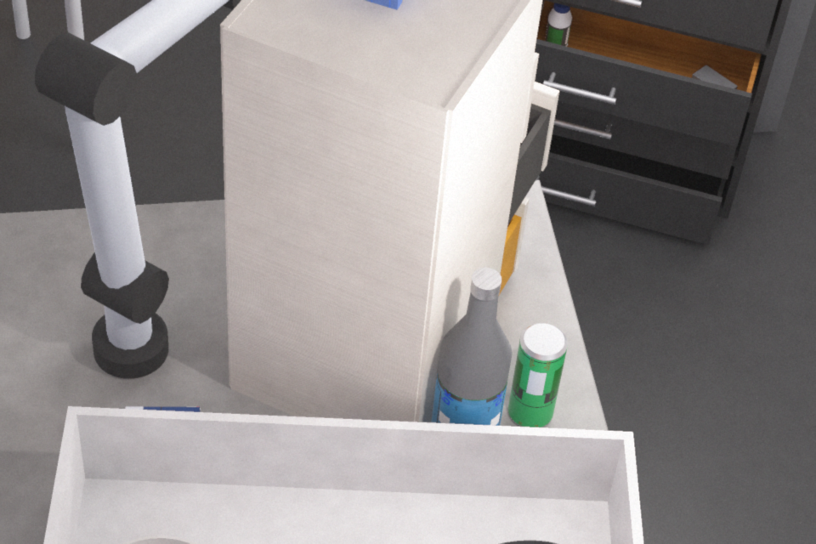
depth to the can @ <537, 375> (metres): 1.90
the spot at <229, 471> camera range (metres): 1.88
camera-to-bottle @ <474, 360> distance (metres): 1.78
point-to-point distance the spot at <229, 471>–the can @ <537, 375> (metres): 0.36
